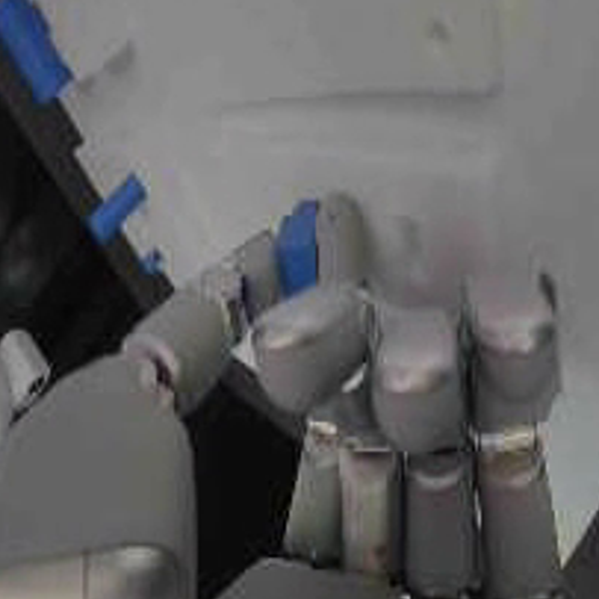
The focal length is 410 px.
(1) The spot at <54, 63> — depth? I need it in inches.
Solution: around 7.6 inches
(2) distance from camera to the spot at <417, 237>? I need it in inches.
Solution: around 4.5 inches
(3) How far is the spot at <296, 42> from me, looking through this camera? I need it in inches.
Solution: around 3.9 inches
